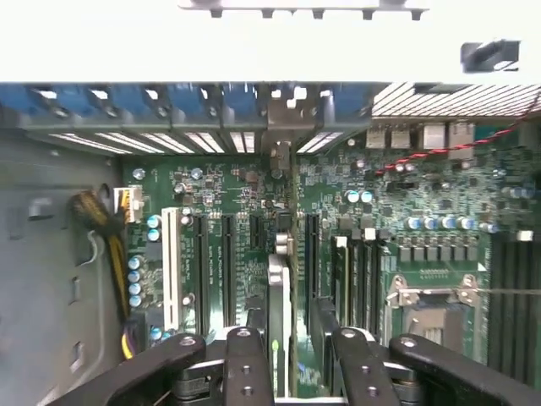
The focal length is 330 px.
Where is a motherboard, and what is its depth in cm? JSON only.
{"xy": [378, 233], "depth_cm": 23.4}
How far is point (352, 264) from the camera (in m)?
0.248
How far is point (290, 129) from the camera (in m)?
0.141
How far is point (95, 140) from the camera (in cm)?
16.5
